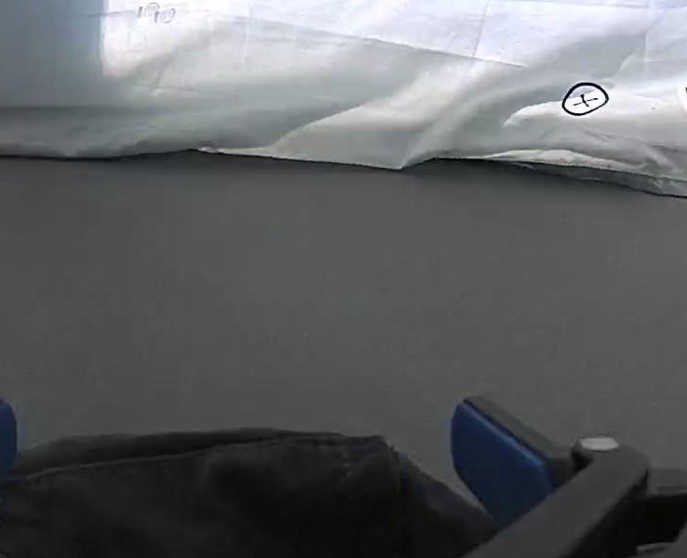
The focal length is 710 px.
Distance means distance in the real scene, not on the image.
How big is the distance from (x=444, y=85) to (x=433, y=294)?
4.91 inches

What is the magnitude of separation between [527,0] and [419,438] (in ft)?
0.756

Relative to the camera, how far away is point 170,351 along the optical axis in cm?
29.6

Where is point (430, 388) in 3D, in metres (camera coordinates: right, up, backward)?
(0.037, -0.045, -0.292)

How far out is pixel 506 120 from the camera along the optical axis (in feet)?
1.262

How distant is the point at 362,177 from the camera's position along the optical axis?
1.262 feet

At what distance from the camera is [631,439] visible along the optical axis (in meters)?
0.280

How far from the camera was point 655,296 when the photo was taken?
33.8cm

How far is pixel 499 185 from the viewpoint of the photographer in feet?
1.274

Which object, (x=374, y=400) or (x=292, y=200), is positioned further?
(x=292, y=200)

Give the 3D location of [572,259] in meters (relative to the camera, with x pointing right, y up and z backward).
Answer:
(0.119, 0.009, -0.353)

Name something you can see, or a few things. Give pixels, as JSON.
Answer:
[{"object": "trousers", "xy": [207, 493]}]

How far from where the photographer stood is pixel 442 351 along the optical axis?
306 millimetres

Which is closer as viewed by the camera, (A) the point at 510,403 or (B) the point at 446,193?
(A) the point at 510,403

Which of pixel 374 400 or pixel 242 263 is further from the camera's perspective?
pixel 242 263

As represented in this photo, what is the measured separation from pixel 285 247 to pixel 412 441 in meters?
0.121

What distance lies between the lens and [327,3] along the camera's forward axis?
345 millimetres

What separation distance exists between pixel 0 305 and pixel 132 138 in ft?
0.417
